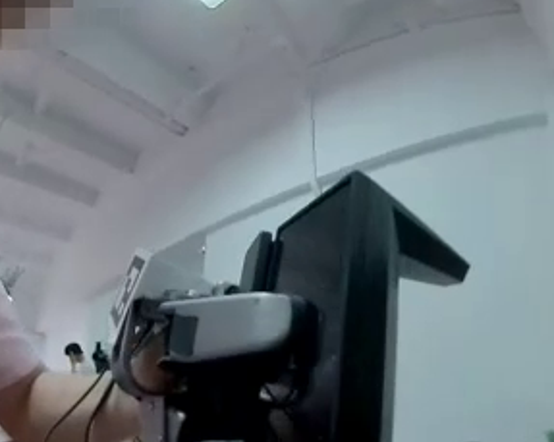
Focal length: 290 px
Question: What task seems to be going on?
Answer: Unclear; perhaps handling a black object

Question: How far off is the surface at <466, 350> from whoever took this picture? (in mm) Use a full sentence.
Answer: Looking through the camera, the surface at <466, 350> is about 911 millimetres away.

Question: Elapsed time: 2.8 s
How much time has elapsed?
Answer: 2.8 seconds

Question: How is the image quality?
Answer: Hazy and somewhat blurry

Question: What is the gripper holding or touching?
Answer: It's not clear, but a black, angular object is right by the grey and black device.

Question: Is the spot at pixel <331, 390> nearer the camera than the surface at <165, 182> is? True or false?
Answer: True

